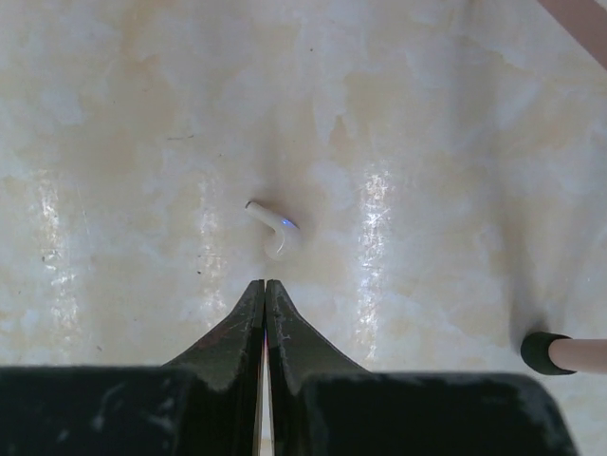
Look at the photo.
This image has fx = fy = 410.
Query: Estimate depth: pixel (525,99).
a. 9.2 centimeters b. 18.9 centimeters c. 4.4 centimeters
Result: b
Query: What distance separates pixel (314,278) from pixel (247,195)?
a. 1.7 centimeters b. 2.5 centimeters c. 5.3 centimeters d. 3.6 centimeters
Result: c
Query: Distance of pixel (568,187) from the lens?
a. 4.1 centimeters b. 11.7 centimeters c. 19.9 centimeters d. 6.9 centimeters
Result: c
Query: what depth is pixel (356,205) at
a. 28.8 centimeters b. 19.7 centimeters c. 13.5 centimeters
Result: b
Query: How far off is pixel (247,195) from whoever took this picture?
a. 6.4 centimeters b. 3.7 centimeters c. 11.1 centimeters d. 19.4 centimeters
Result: d
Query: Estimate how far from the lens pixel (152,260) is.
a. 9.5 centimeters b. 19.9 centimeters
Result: b
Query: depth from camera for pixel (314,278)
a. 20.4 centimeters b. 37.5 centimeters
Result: a
